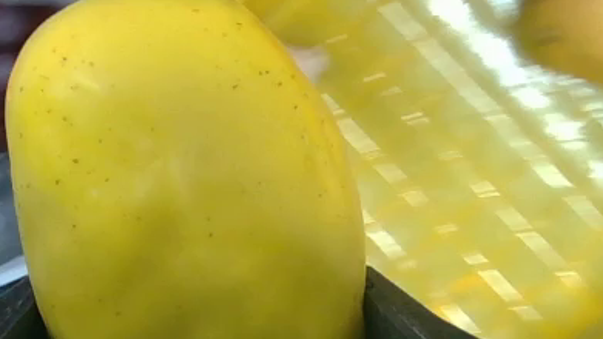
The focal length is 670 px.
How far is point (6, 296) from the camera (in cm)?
11.9
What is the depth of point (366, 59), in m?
0.319
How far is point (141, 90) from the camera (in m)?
0.094
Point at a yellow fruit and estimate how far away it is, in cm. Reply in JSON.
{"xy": [188, 198], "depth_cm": 9.5}
